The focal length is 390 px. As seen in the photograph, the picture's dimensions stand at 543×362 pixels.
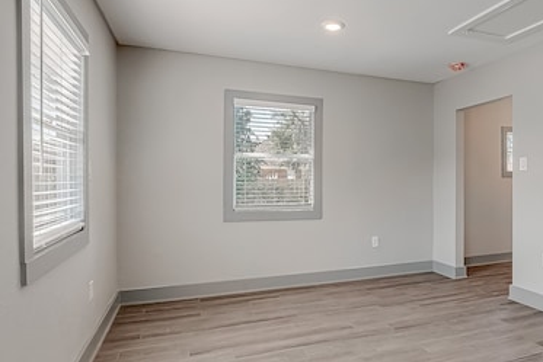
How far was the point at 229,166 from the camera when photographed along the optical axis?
417 cm

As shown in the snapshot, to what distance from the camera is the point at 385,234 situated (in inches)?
183

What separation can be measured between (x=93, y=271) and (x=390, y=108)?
3529mm

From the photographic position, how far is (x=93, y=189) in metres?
3.07

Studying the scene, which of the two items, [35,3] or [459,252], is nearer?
[35,3]

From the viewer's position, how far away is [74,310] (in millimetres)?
2513

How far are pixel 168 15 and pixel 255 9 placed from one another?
0.71 meters

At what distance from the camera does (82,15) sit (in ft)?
8.85

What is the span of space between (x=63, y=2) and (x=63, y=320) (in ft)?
5.46

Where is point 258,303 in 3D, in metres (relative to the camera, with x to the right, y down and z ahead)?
(-0.09, 1.18, 3.85)

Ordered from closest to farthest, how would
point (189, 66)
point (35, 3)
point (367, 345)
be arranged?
point (35, 3), point (367, 345), point (189, 66)

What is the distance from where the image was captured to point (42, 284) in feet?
6.54

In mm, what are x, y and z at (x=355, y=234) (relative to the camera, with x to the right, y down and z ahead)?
(1031, 643, 4549)

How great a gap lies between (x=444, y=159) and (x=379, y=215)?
110 centimetres

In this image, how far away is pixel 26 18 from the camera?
1.81 meters

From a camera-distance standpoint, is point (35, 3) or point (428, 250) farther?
point (428, 250)

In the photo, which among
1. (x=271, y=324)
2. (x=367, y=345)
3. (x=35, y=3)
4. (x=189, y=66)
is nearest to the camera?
(x=35, y=3)

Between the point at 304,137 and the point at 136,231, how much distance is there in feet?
6.46

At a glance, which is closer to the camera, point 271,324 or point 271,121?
point 271,324

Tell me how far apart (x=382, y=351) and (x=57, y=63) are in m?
2.64

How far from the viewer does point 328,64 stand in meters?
4.21

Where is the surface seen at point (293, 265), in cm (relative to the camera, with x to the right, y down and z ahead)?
(28, 94, 436)

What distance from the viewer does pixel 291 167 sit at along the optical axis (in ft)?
14.4
